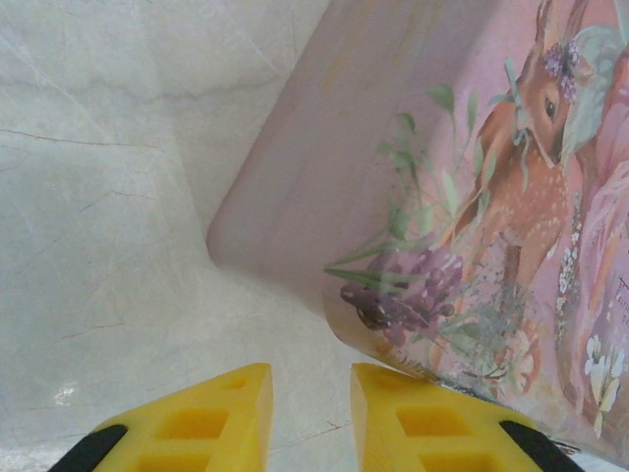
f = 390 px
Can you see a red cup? no
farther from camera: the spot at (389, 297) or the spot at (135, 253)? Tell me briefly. The spot at (135, 253), I'd say.
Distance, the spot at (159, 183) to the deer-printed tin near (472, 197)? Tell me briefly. About 94 mm apart.
